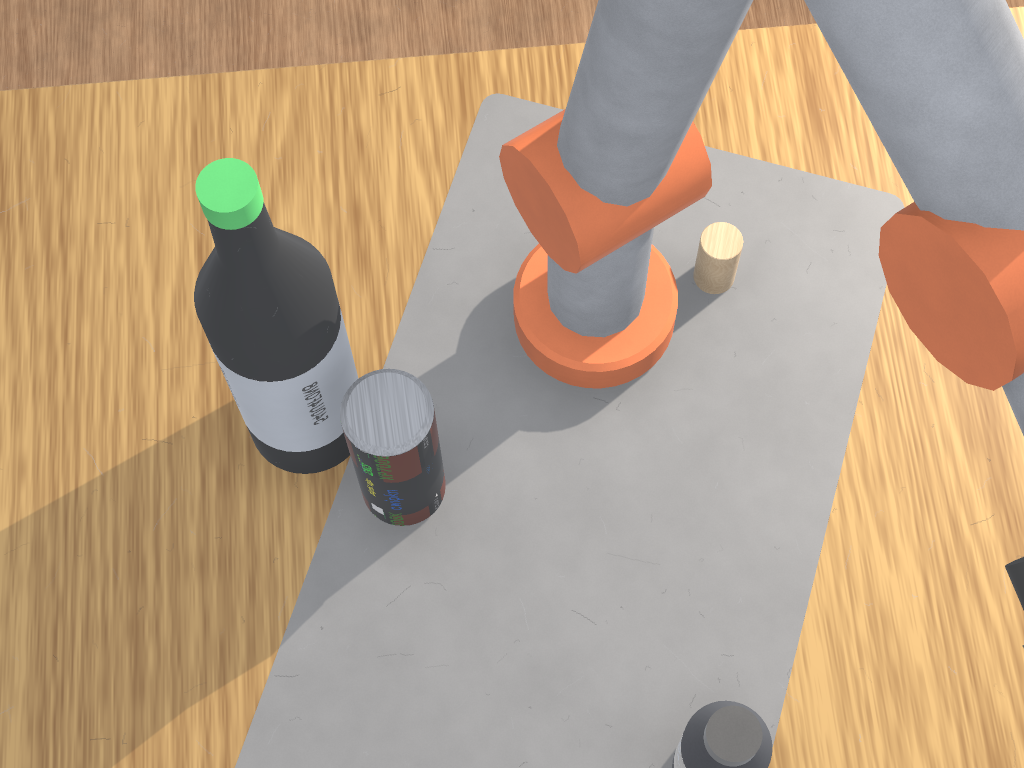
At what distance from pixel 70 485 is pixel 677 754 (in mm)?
420

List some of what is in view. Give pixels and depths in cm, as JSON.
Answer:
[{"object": "cylinder", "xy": [718, 257], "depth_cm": 104.1}, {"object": "can", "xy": [394, 446], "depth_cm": 90.4}]

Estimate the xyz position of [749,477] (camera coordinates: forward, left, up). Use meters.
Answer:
(1.036, -0.151, -0.060)

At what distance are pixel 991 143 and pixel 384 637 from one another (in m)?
0.54

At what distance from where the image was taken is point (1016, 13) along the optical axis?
1.17 meters

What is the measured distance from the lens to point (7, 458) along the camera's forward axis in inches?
41.27

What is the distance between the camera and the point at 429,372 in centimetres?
106.7

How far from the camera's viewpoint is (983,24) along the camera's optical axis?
572 mm

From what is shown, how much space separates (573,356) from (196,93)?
1.136 feet

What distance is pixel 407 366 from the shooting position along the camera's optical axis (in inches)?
42.10

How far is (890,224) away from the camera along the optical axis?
2.139ft

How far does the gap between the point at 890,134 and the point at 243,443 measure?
0.56 metres

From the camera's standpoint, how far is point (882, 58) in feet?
1.89

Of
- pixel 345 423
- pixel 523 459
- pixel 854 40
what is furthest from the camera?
pixel 523 459

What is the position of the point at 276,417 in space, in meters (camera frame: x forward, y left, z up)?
(0.952, 0.138, -0.020)

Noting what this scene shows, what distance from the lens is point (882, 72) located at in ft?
1.90

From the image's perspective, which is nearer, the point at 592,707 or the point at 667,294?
the point at 592,707

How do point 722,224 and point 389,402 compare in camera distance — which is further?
point 722,224
